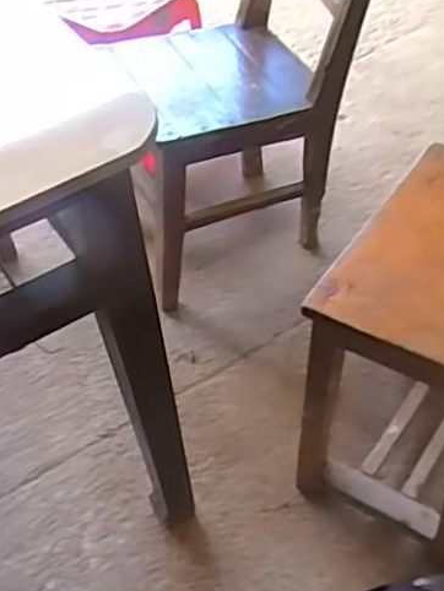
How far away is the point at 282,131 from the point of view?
1.12 meters

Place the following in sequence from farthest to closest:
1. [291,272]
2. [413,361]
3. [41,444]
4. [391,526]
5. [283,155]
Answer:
1. [283,155]
2. [291,272]
3. [41,444]
4. [391,526]
5. [413,361]

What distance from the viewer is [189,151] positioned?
106.3 centimetres

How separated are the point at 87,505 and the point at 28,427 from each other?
173 mm

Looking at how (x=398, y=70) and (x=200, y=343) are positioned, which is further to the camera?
(x=398, y=70)

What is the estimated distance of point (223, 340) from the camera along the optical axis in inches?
47.43

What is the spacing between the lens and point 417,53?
69.02 inches

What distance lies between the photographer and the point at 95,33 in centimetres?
150.7

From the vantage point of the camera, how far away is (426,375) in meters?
0.72

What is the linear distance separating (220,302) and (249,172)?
0.37 m

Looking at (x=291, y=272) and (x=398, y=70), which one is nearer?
(x=291, y=272)

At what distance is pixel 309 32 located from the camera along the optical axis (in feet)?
6.18

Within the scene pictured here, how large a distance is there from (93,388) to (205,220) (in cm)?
33.4

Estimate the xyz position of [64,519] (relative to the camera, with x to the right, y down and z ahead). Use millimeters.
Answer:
(-239, 339, 1018)

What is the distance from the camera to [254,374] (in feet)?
3.80

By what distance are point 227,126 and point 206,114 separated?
4.0 centimetres

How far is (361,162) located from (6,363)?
0.84 metres

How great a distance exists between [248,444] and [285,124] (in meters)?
0.50

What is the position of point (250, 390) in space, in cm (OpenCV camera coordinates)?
(4.6, 15.7, 113.8)

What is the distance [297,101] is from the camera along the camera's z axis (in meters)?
1.11

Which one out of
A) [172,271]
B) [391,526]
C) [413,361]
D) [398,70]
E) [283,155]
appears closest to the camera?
[413,361]

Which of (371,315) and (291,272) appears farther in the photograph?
(291,272)

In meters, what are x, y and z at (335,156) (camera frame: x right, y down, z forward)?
(0.234, -0.286, 1.508)
